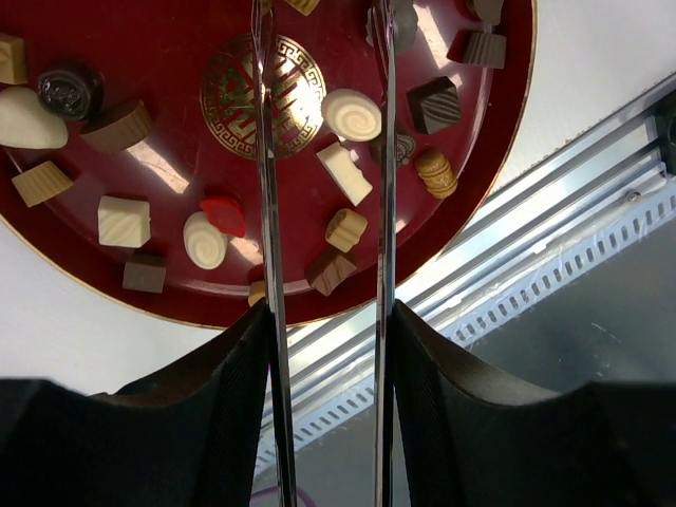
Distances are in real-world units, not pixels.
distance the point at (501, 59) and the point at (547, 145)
About 89 millimetres, straight-line.
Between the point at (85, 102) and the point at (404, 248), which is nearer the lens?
The point at (85, 102) is nearer.
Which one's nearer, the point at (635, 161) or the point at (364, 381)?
The point at (635, 161), by the look of it.
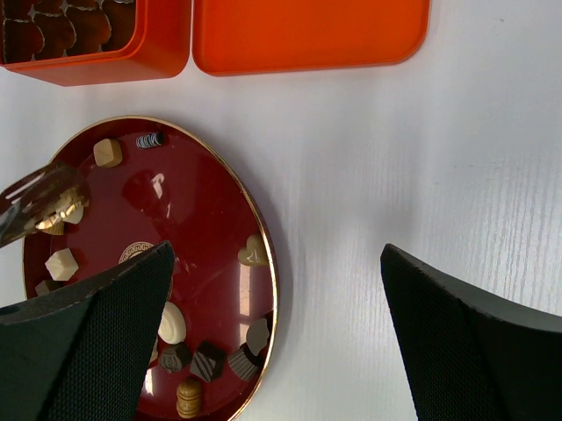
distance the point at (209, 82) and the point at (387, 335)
About 251 millimetres, straight-line.
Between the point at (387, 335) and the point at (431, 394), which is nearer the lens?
The point at (431, 394) is nearer.
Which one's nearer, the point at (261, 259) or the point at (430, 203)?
The point at (430, 203), by the look of it.
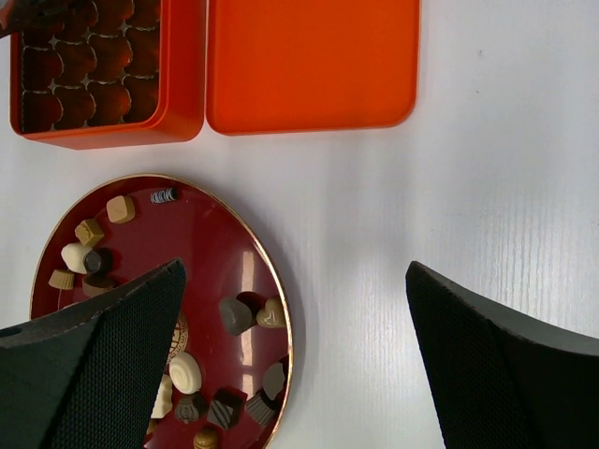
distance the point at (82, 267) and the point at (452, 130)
About 377 millimetres, straight-line.
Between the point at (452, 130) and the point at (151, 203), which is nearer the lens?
The point at (452, 130) is nearer.
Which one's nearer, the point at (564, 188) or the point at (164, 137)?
The point at (564, 188), by the look of it.
